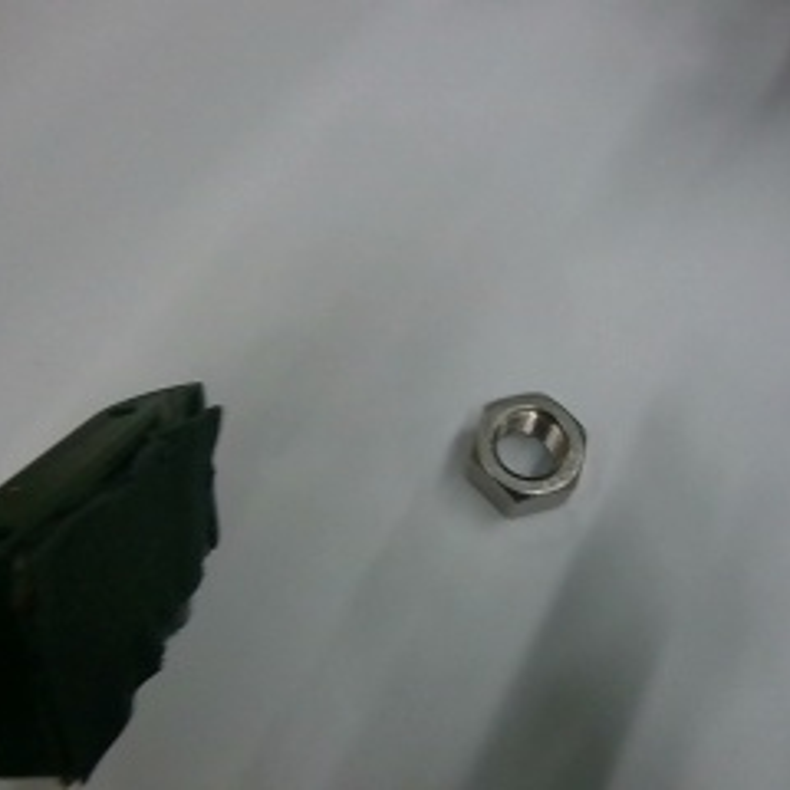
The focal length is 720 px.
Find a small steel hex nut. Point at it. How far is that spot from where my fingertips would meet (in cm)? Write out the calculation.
Where the fingertips would meet: at (528, 442), depth ≈ 11.4 cm
Small steel hex nut: at (528, 416), depth ≈ 14.6 cm
Ahead = object depth - fingertip depth = 14.6 - 11.4 = 3.2 cm
Right of the fingertips ≈ 0.3 cm
Down from the fingertips ≈ -0.3 cm
Distance = √(ahead² + right² + down²) = √(3.2² + 0.3² + (-0.3)²) = 3.2 cm
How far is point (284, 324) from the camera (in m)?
0.159
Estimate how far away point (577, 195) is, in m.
0.183
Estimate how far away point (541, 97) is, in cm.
19.6
